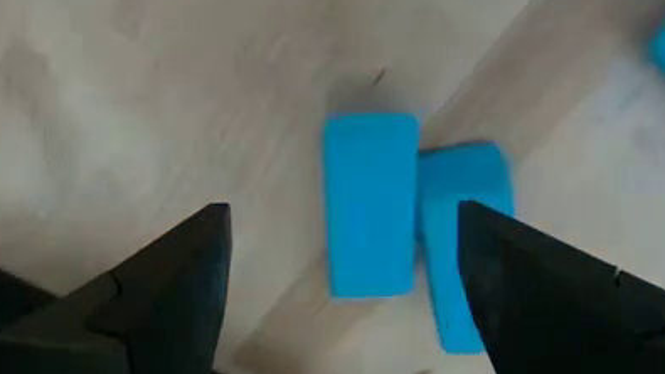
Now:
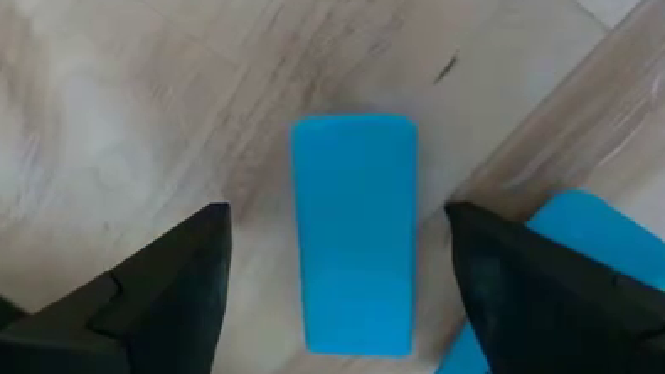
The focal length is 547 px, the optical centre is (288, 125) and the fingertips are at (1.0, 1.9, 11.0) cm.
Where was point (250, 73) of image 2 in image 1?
[227, 91]
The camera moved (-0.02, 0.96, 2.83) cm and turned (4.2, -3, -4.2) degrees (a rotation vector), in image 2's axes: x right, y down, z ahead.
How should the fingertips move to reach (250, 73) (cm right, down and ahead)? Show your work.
In image 1: (227, 91)
Lens distortion: small
Without the rotation = (227, 91) rotated by (-4.2, 3, 4.2) degrees = (257, 128)
Parallax in y = 128 - 73 = 55 px
Pixels from centre = 128 - 125 = 3 px
Depth = (focal length × move down - pixels from centre × move ahead) / parallax = (547 × 0.96 - 3 × 2.83) / 55 = (525.12 - 8.49) / 55 = 516.63 / 55 = 9.4 cm
Right of the camera = (x - centre x) × depth / focal length = (250 - 288) × 9.4 / 547 = -0.7 cm
Down from the camera = (y - centre y) × depth / focal length = (73 - 125) × 9.4 / 547 = -0.9 cm
Offset = (right, down, depth) - fingertips = (-0.7, -0.9, 9.4) - (1.0, 1.9, 11.0) = (-1.7, -2.8, -1.6) cm
Between the fingers? no
